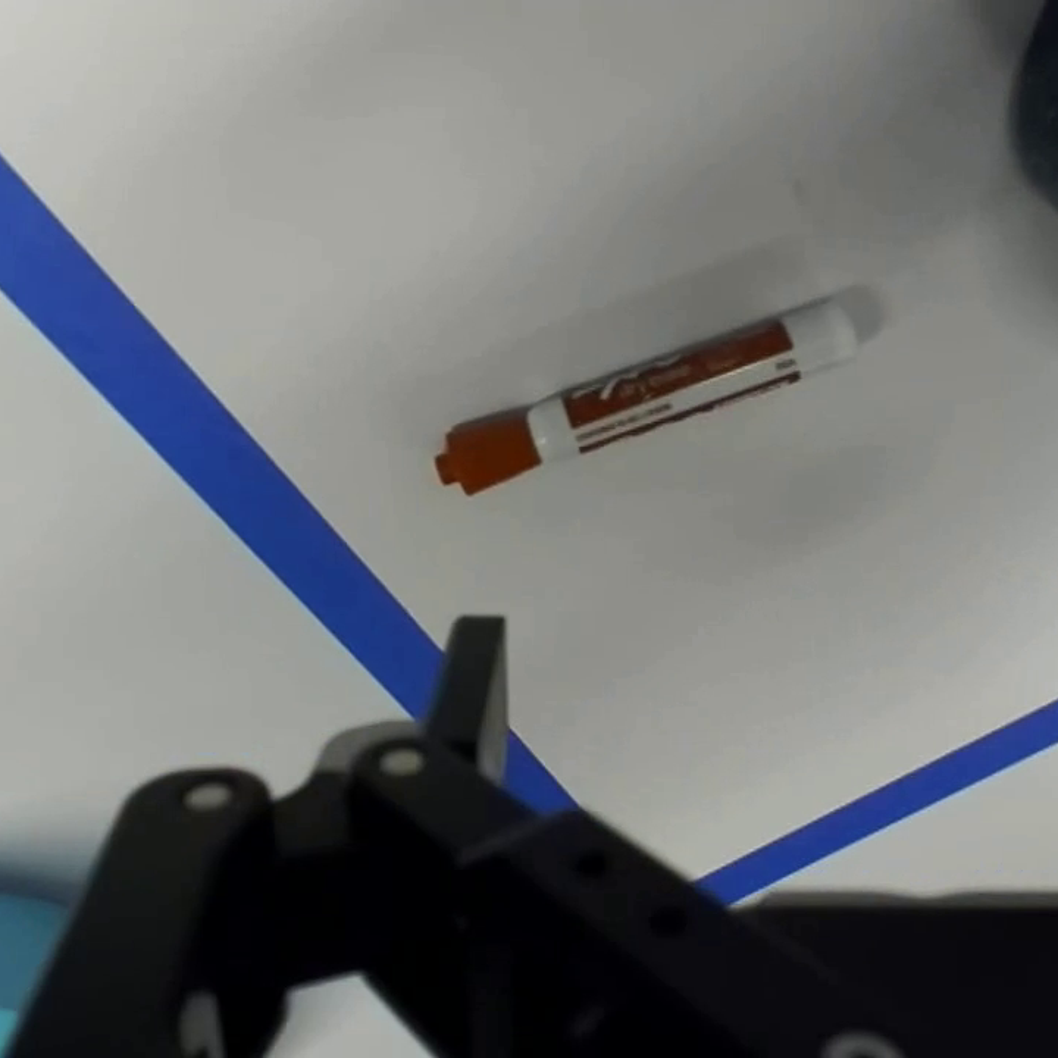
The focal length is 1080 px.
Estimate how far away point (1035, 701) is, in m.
0.40
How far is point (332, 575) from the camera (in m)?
0.32
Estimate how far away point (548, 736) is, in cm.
37.7
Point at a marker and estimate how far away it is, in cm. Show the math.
Location: (798, 343)
Opposite edges: (436, 470), (853, 325)
Size in the image = sqrt((853 - 436)^2 + (470 - 325)^2) = 441 px
Real size ≈ 12.1 cm
Distance from the camera = focal length * real size / size in the image = 1080 * 12.1 / 441 = 29.6 cm
